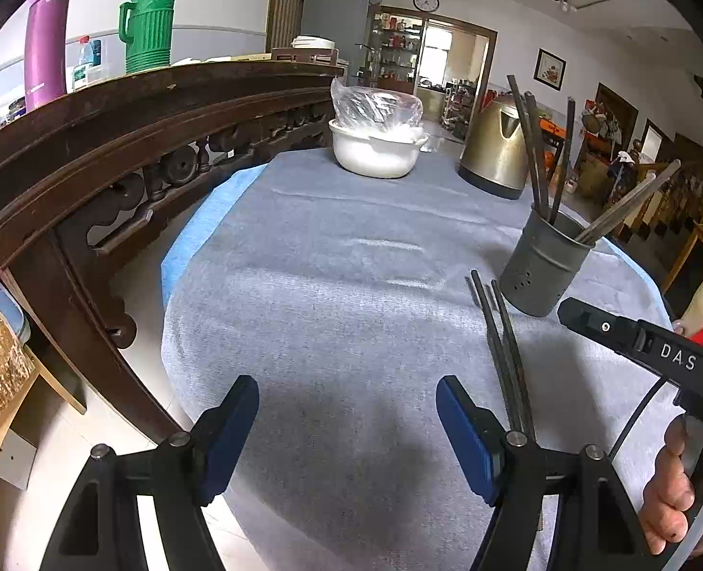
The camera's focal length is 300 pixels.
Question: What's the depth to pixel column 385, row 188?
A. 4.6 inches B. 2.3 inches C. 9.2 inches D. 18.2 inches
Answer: D

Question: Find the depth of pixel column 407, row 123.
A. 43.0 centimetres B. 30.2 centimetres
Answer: A

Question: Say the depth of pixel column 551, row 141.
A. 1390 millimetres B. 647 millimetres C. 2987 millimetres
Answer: C

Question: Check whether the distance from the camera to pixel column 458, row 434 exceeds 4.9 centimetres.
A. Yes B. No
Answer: A

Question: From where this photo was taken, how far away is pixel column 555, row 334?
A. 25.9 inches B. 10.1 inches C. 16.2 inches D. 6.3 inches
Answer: B

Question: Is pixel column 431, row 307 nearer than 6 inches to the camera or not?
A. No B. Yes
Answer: A

